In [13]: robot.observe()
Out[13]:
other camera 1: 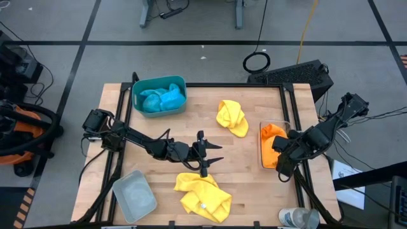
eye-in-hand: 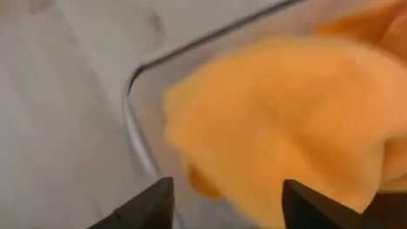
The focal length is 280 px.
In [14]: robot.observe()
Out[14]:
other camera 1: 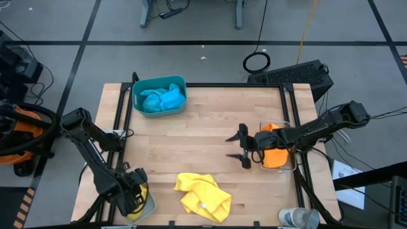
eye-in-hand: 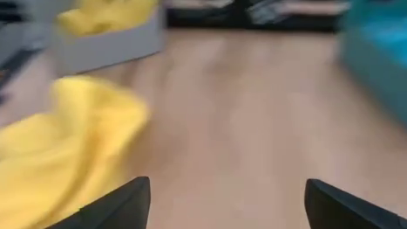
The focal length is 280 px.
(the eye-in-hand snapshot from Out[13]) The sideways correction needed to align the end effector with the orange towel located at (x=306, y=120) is 0.04 m to the right.
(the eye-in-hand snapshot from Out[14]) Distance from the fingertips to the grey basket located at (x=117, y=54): 0.39 m.
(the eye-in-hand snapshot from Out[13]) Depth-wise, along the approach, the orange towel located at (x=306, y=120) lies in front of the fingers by 0.05 m.
